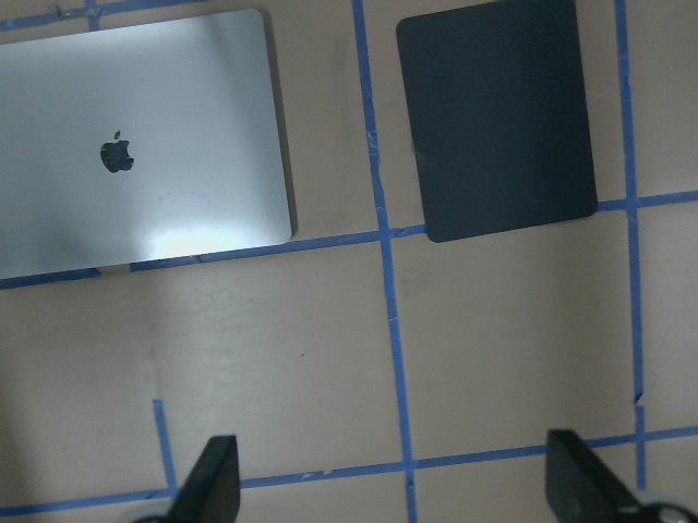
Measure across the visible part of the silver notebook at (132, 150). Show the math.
Physical size ≈ 21.1 cm
Edges: (117, 28), (147, 261)
Size in pixels = sqrt((147 - 117)^2 + (261 - 28)^2) = 235 px
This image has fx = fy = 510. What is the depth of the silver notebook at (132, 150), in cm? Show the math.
Depth = focal length * physical size / size in pixels = 510 * 21.1 / 235 = 45.8 cm
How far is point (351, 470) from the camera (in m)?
0.51
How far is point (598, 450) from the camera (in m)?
0.51
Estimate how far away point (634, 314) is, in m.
0.49
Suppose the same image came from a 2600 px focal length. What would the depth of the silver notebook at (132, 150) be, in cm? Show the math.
Depth = focal length * physical size / size in pixels = 2600 * 21.1 / 235 = 233.4 cm
